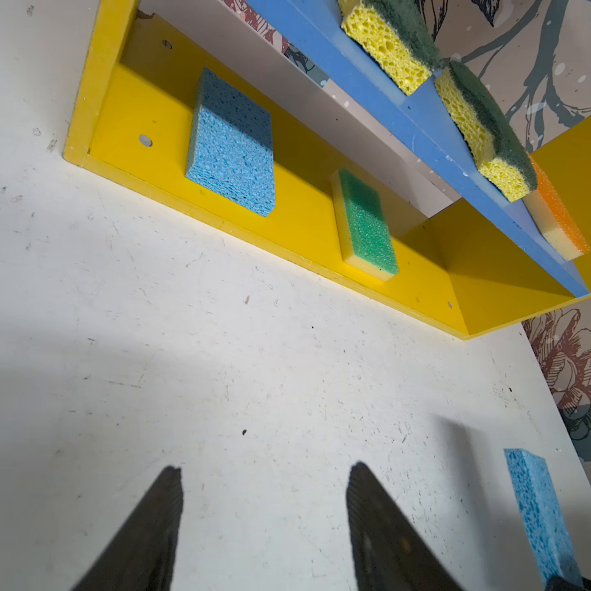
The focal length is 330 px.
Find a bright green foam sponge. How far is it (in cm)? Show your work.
Pixel: (369, 255)
Endpoints: (346, 170), (374, 276)
Span in pixels = sqrt((374 - 346)^2 + (276 - 170)^2) = 110 px
Actual span ≈ 11.7 cm
Depth = focal length * actual span / span in pixels = 330 * 11.7 / 110 = 35.1 cm
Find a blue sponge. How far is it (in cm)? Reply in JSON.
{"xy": [231, 167], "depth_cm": 26.4}
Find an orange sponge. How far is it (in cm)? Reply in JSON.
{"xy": [552, 218], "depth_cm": 31.3}
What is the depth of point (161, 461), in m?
0.17
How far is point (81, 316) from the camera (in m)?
0.18
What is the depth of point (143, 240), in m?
0.22
